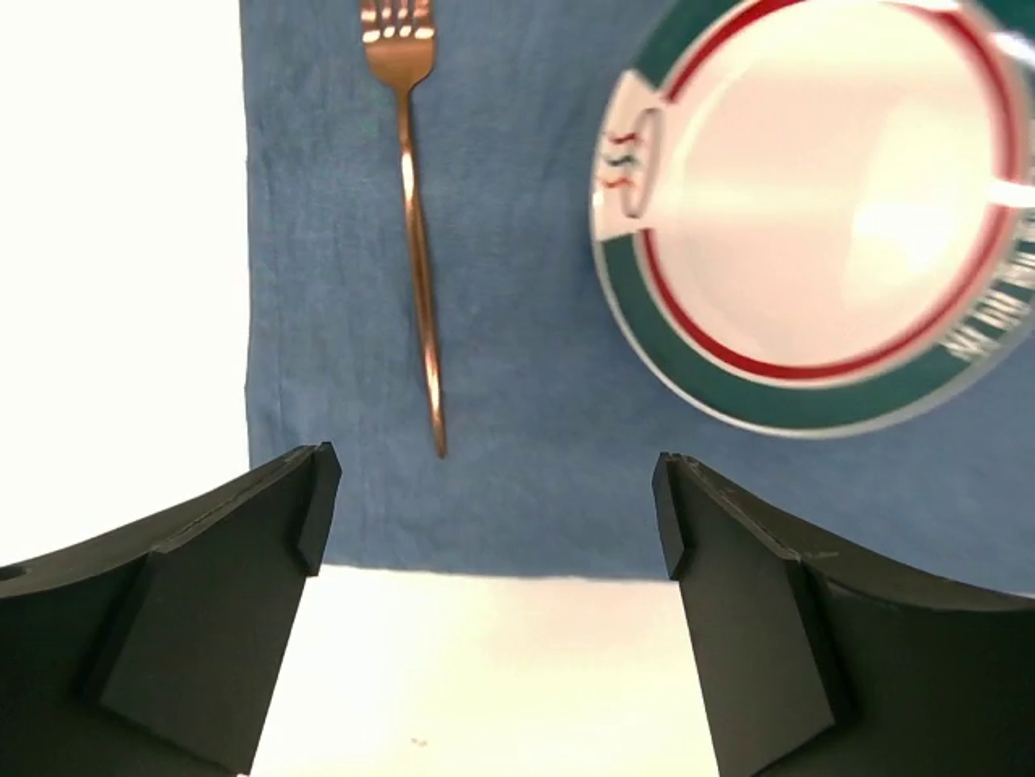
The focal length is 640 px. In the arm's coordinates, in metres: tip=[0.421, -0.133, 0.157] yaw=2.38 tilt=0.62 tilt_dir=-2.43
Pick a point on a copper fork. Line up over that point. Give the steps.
Copper fork: at (397, 25)
Going straight down, the gripper lands at: (484, 351)
Gap right in the image: about -0.032 m
Gap up in the image: about 0.127 m
Image right, in the arm's axes = (cos(yaw), sin(yaw)) = (cos(2.38), sin(2.38)) = (-0.724, 0.690)
Image up, in the arm's axes = (-sin(yaw), cos(yaw)) = (-0.690, -0.724)
Move = gap right * image right + gap up * image up = -0.032 * (-0.724, 0.690) + 0.127 * (-0.690, -0.724) = (-0.064, -0.114) m
Target = tip + move = (0.421, -0.133) + (-0.064, -0.114) = (0.357, -0.247) m
Distance to move = sqrt((-0.064)^2 + (-0.114)^2) = 0.131 m
Lined up before the move (within 0.02 m)? 0.131 >= 0.02, so no
